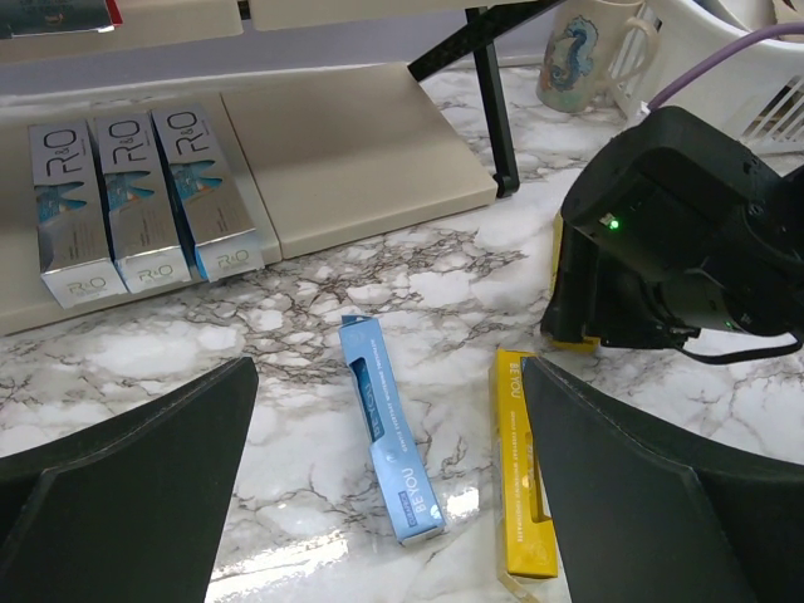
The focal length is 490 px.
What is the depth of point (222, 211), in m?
0.400
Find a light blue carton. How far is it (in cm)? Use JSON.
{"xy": [411, 503], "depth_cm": 31.4}
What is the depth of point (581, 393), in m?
0.107
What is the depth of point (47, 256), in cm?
35.6
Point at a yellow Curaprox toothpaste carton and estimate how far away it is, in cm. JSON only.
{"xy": [525, 533], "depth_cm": 31.1}
